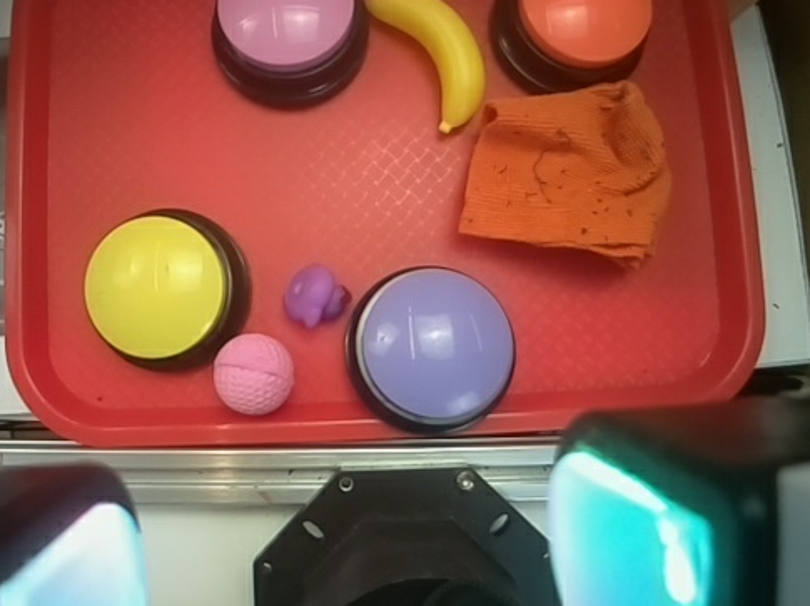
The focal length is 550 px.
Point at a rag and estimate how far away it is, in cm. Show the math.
Location: (573, 171)
Edge pixels: (558, 247), (584, 89)
Size in pixels = √((584 − 558)² + (247 − 89)²) = 160 px
Real size ≈ 8.5 cm
Distance from the camera = focal length × real size ÷ size in pixels = 550 × 8.5 ÷ 160 = 29.2 cm
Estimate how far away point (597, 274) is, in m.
0.306
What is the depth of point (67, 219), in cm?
31.0
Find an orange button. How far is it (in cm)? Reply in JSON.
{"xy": [580, 4], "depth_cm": 27.9}
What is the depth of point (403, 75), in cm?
31.6
